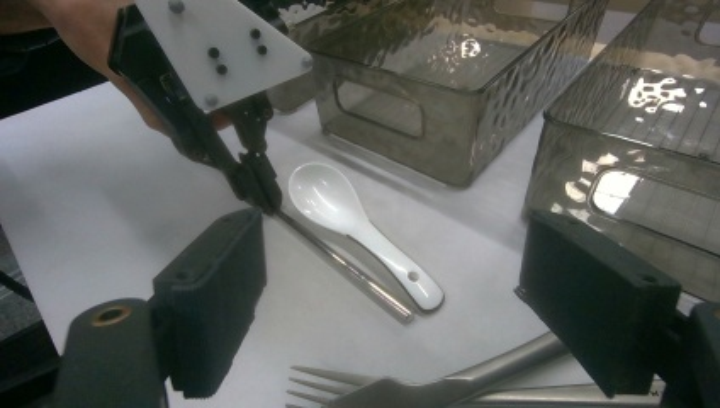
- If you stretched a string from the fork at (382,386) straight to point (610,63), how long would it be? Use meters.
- about 0.262 meters
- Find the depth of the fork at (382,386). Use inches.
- about 6.7 inches
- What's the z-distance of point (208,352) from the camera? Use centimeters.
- about 6.7 centimeters
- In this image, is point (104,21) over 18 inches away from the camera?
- no
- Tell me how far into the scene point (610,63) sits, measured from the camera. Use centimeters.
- about 25.8 centimeters
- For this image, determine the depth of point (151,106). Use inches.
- about 7.6 inches
